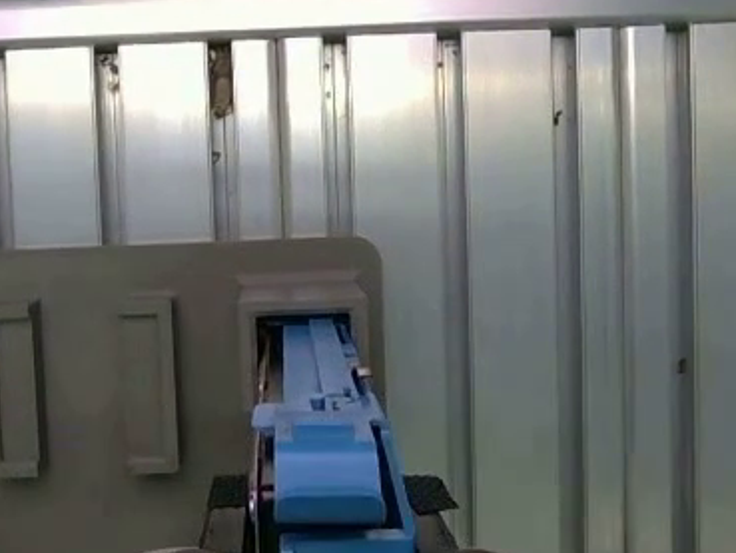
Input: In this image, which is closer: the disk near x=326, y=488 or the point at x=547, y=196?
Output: The disk near x=326, y=488, by the look of it.
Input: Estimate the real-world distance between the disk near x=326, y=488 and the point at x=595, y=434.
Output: My estimate is 19.0 centimetres.
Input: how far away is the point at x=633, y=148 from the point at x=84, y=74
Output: I'd say 19.3 centimetres.
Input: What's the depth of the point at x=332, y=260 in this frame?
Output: I'd estimate 27.1 centimetres.
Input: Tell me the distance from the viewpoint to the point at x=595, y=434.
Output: Maybe 29.7 centimetres.
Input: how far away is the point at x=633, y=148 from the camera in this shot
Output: 28.5 centimetres, roughly.
